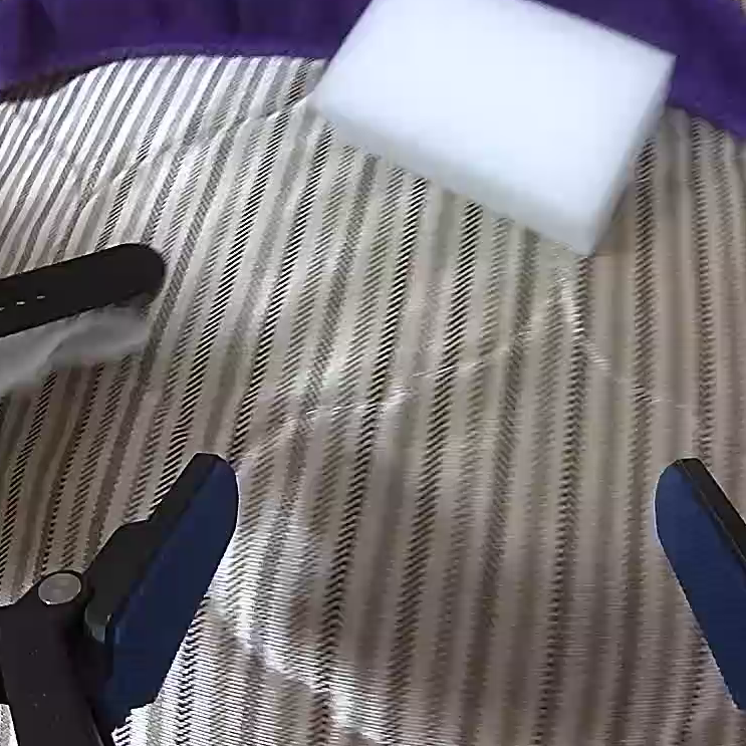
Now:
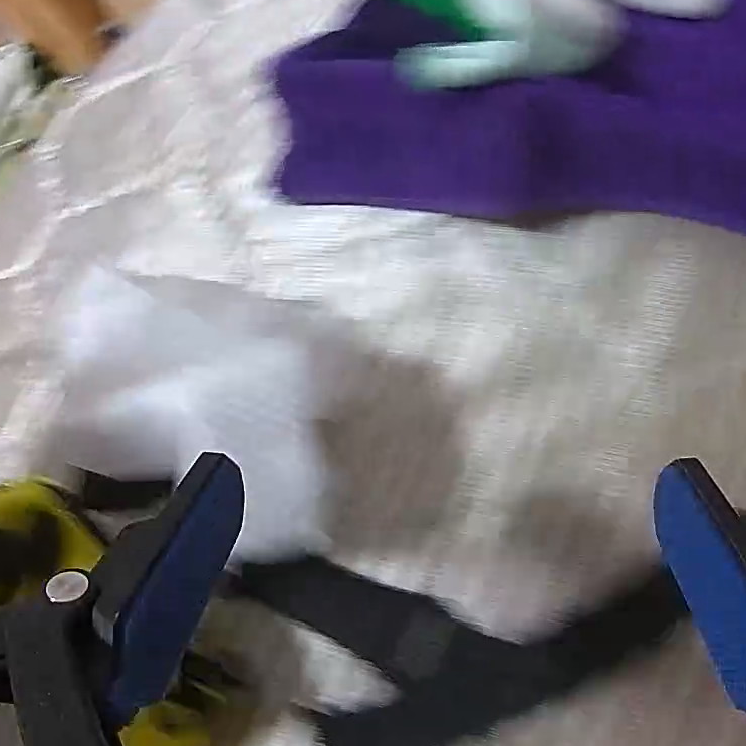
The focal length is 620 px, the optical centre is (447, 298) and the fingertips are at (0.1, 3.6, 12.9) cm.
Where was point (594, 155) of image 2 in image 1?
[73, 21]
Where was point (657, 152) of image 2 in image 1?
[126, 4]
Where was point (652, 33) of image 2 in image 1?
out of view
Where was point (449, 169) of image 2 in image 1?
out of view
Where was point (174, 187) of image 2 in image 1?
out of view
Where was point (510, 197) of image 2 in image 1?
[16, 69]
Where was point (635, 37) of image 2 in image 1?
out of view
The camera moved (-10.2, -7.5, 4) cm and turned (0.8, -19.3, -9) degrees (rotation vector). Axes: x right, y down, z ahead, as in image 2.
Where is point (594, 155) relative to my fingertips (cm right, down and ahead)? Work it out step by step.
Same point in image 1: (73, 21)
Lens distortion: too large to triangulate
Estimated depth ≈ 18.0 cm
Right of the camera ≈ 4.5 cm
Down from the camera ≈ -4.3 cm
Offset = (right, down, depth) - fingertips = (4.5, -4.3, 18.0) - (0.1, 3.6, 12.9) = (4.4, -7.9, 5.1) cm
Would closing now pinch that exact spot? no
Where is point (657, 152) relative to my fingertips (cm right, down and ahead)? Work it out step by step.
Same point in image 1: (126, 4)
Lens distortion: too large to triangulate
Estimated depth ≈ 17.1 cm
Right of the camera ≈ 6.2 cm
Down from the camera ≈ -4.3 cm
Offset = (right, down, depth) - fingertips = (6.2, -4.3, 17.1) - (0.1, 3.6, 12.9) = (6.1, -7.9, 4.2) cm
Would closing now pinch that exact spot? no
